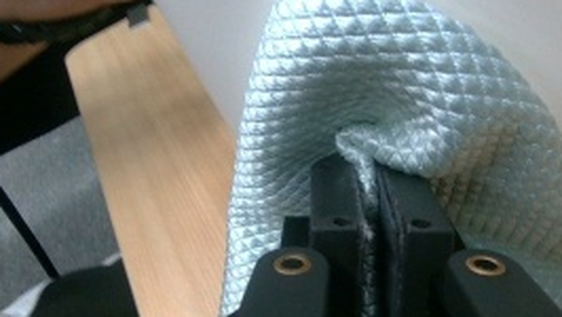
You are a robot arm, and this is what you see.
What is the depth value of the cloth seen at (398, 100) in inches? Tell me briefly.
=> Approximately 3.4 inches.
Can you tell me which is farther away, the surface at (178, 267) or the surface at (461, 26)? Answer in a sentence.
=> The surface at (178, 267) is further away.
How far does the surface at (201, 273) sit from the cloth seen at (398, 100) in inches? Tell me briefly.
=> 6.2 inches or so.
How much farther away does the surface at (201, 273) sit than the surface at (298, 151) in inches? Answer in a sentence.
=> The surface at (201, 273) sits 4.9 inches further back.
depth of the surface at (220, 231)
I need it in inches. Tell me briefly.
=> Somewhere near 9.2 inches.
